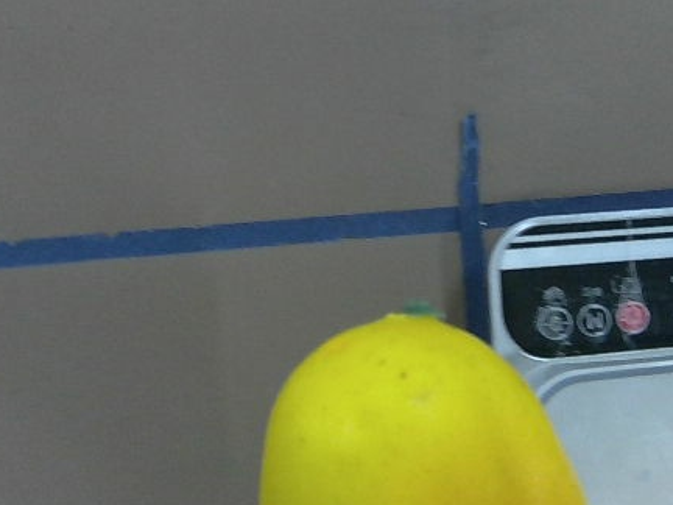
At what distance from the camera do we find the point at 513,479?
0.13 meters

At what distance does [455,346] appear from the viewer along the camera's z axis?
5.94 inches

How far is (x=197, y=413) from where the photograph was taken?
266mm

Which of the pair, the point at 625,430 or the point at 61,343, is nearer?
the point at 625,430

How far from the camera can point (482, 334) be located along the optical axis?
0.889 feet

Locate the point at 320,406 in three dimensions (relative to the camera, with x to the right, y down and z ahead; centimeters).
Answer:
(-0.3, 3.1, 14.5)

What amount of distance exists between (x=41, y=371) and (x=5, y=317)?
0.02 meters

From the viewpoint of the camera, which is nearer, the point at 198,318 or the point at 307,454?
the point at 307,454

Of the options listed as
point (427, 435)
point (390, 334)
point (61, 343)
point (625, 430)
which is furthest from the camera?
point (61, 343)

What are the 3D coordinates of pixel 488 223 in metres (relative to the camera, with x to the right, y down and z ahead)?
(0.058, -0.011, 0.274)

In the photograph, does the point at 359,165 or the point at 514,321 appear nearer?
the point at 514,321

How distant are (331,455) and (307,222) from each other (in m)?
0.14

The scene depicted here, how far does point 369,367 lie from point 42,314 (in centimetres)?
16.3

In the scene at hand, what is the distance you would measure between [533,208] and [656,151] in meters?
0.06

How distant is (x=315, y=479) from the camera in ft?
0.45

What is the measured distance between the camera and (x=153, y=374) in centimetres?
26.6

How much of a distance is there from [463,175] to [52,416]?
0.17 meters

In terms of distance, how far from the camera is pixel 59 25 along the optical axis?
0.27m

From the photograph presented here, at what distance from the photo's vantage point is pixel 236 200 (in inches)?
10.64

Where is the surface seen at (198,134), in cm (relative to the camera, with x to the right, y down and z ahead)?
(-5.1, -4.3, 27.0)

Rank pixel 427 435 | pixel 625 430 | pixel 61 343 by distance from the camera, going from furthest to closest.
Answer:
pixel 61 343
pixel 625 430
pixel 427 435

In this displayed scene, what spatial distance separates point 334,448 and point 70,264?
0.534 feet

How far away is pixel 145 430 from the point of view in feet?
0.87
